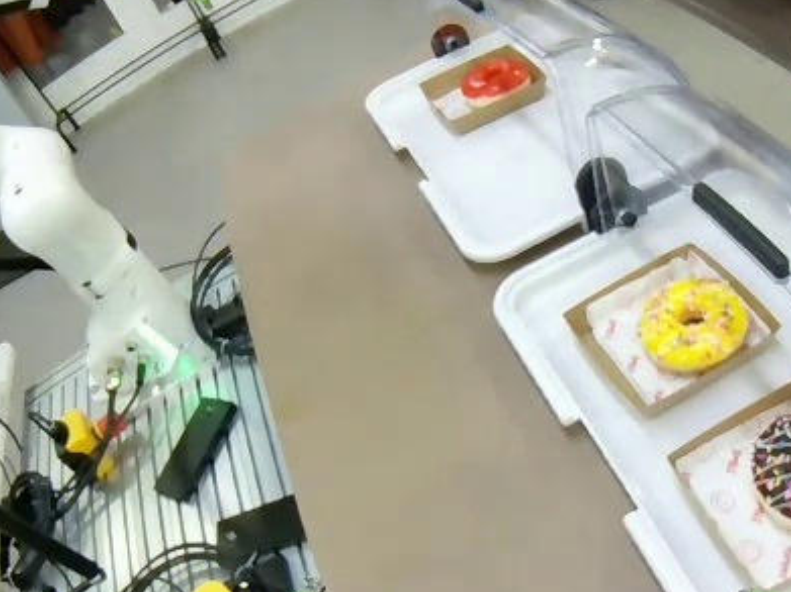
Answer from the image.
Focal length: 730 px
For a person standing where the camera is and facing the same way, which hand, right or left, is farther from the yellow donut?

left

Pushing the yellow donut from its left side in the image, would it travel toward the edge or the middle of the photo?

the edge

